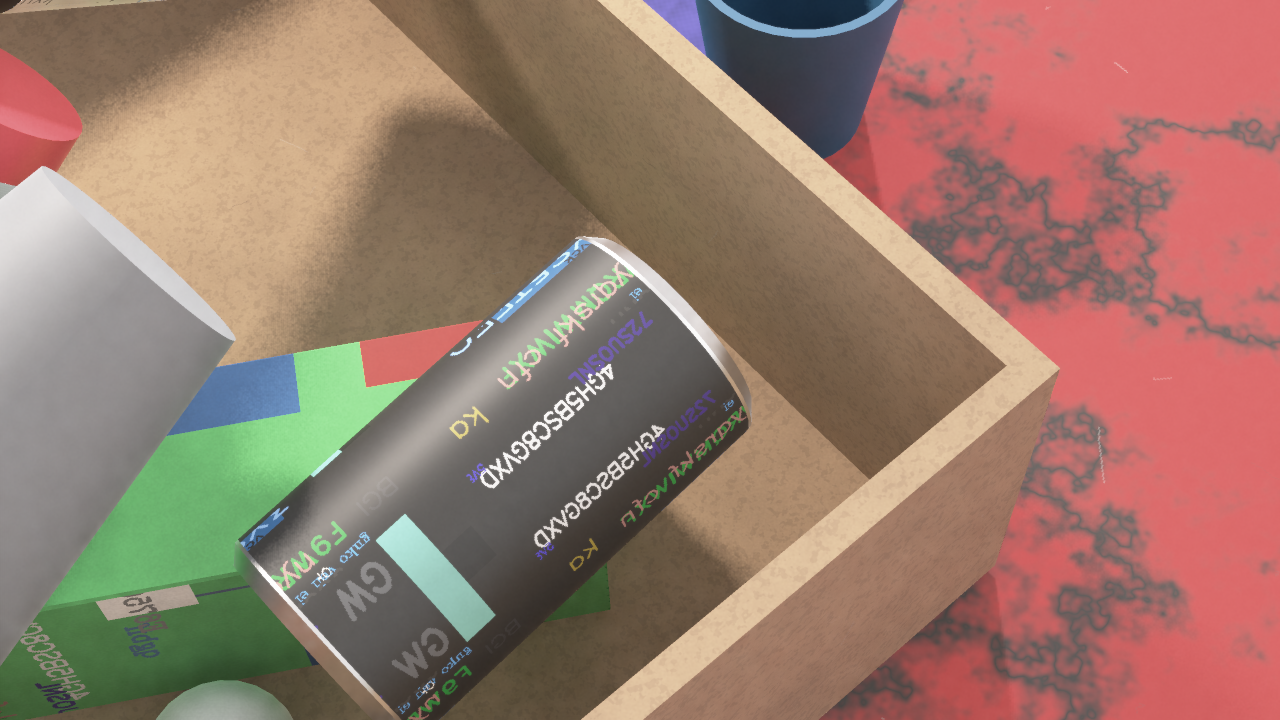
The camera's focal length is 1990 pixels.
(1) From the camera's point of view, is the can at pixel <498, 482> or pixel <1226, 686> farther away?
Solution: In this photo, of pixel <1226, 686> and the can at pixel <498, 482>, the more distant one is pixel <1226, 686>.
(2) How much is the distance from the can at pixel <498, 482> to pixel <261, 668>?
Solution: As the crow flies, the can at pixel <498, 482> to pixel <261, 668> is 0.146 metres.
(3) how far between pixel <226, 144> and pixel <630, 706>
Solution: Measured in 3D, the distance from pixel <226, 144> to pixel <630, 706> is 0.304 metres.
